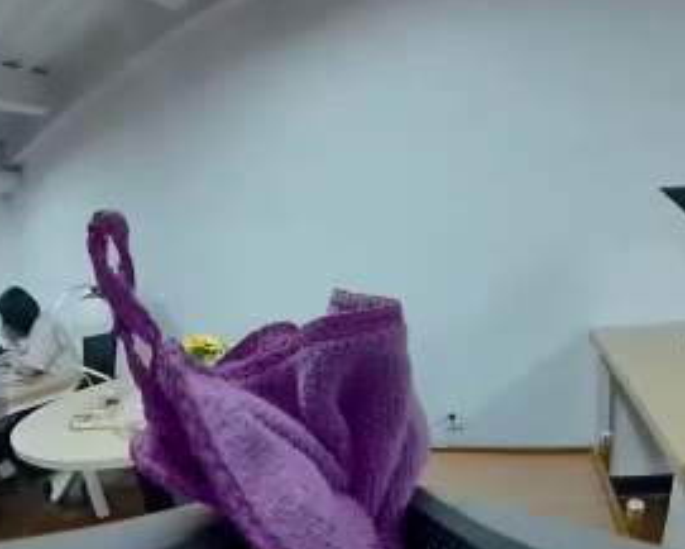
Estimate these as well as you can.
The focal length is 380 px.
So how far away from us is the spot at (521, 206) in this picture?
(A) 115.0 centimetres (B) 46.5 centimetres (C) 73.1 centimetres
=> A
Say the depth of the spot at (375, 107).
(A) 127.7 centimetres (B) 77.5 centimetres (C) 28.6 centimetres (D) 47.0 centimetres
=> A
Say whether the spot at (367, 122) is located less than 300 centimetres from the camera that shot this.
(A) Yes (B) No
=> A
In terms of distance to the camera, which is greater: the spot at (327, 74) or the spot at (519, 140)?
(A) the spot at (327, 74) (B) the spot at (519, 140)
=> A
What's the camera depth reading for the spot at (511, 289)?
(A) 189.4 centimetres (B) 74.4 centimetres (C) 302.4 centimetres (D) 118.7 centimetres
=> D
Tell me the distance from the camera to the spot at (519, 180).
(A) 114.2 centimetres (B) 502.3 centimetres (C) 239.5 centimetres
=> A
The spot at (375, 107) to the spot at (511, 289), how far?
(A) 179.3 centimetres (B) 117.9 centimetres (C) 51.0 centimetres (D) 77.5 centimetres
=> D
